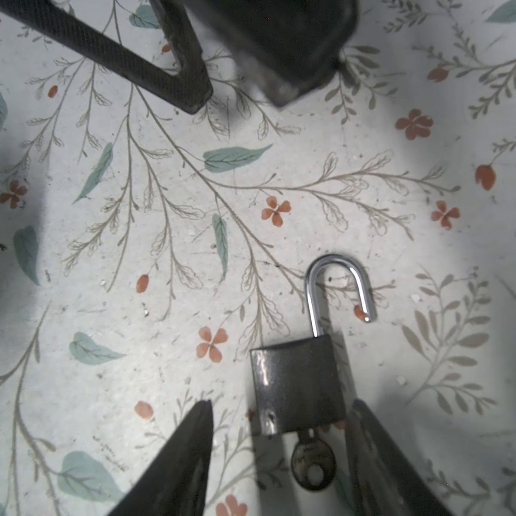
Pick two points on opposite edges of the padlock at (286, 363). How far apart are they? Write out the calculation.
Physical size ≈ 3.3 cm
Edge pixels: (250, 354), (338, 376)
Size in pixels = √((338 - 250)² + (376 - 354)²) = 91 px
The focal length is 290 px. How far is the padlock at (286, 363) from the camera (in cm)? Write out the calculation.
Depth = focal length × physical size / size in pixels = 290 × 3.3 / 91 = 10.5 cm
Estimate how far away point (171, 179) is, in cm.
14.7
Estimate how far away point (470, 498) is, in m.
0.10
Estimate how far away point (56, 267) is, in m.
0.14
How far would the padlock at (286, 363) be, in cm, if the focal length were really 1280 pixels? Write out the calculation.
Depth = focal length × physical size / size in pixels = 1280 × 3.3 / 91 = 46.4 cm
